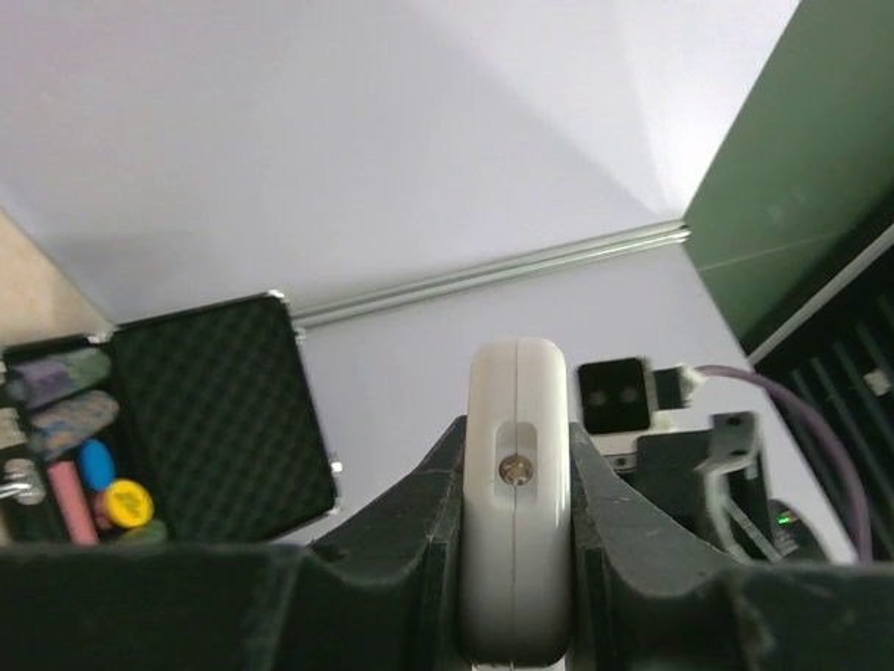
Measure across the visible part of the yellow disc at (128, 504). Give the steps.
True size ≈ 5.2 cm
Endpoints: (109, 485), (146, 522)
Size in pixels = √((146 - 109)² + (522 - 485)²) = 52 px
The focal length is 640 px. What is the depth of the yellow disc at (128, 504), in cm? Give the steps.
Distance from the camera = focal length × true size / size in pixels = 640 × 5.2 / 52 = 64.0 cm
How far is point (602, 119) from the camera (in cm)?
87.5
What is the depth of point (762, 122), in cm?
168.3
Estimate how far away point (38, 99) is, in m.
0.573
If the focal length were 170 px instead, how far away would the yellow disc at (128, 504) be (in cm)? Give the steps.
Distance from the camera = focal length × true size / size in pixels = 170 × 5.2 / 52 = 17.0 cm
